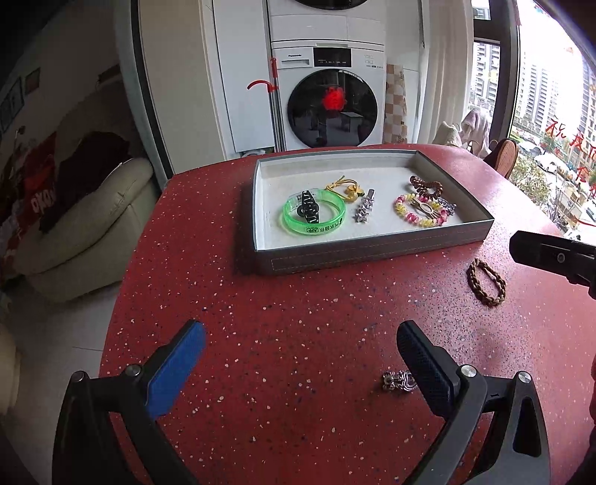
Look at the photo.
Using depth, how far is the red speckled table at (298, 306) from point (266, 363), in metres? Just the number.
0.058
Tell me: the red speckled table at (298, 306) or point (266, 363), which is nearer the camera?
point (266, 363)
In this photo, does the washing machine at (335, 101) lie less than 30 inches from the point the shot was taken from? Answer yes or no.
no
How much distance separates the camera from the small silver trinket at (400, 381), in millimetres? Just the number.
139
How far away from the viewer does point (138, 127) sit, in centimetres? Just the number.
70.1
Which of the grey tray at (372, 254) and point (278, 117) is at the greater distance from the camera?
point (278, 117)
